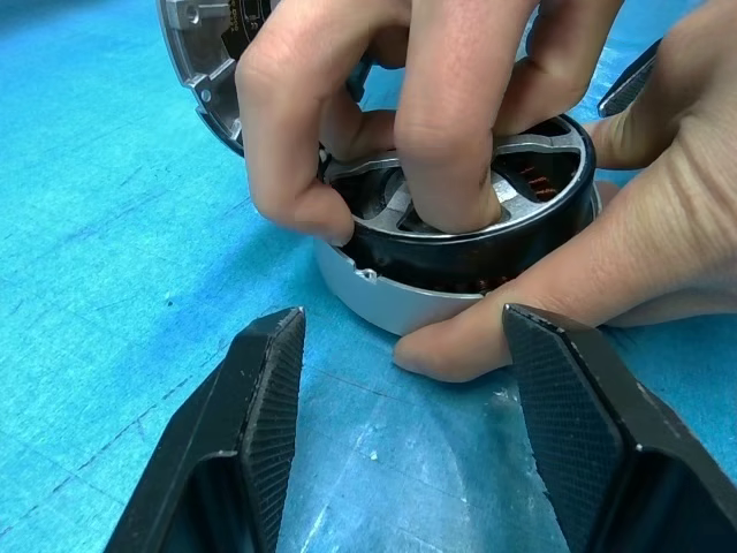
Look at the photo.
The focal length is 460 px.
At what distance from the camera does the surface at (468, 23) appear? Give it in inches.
3.3 in
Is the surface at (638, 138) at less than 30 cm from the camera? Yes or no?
yes
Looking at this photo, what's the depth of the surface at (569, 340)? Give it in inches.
3.2 in
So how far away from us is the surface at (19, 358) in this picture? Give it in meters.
0.141 m
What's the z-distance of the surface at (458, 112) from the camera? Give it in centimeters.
8.8 cm
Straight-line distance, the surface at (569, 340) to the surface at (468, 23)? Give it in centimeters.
6.0 cm
